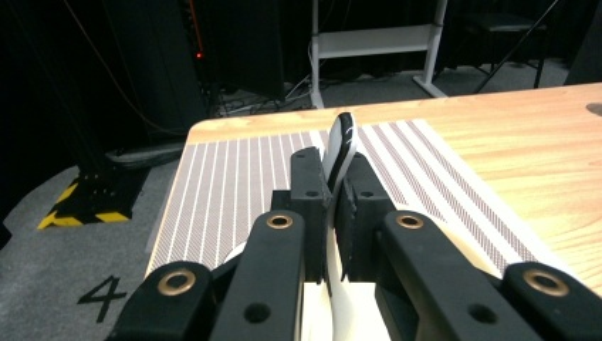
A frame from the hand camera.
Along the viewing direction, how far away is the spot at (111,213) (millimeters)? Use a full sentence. The spot at (111,213) has a depth from the camera of 1241mm.
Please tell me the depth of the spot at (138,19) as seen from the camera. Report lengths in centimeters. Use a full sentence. From where the picture was taken, the spot at (138,19) is about 130.8cm away.
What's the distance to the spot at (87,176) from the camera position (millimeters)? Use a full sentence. The camera sees the spot at (87,176) at a depth of 1286mm.
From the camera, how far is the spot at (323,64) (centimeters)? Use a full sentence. The distance between the lens and the spot at (323,64) is 213.2cm.
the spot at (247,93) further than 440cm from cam no
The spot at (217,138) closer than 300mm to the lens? no
